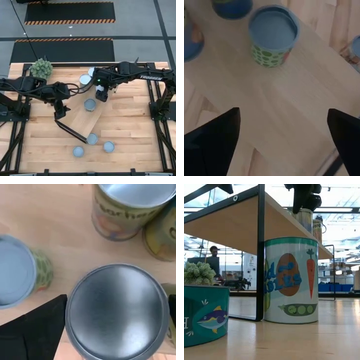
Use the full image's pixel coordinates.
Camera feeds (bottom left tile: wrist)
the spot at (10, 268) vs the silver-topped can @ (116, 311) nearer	The silver-topped can @ (116, 311).
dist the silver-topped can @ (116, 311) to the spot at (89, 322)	1.8 cm.
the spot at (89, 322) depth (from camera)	9.5 cm.
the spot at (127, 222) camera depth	13.5 cm.
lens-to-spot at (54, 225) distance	20.6 cm.
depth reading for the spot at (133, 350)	9.1 cm.
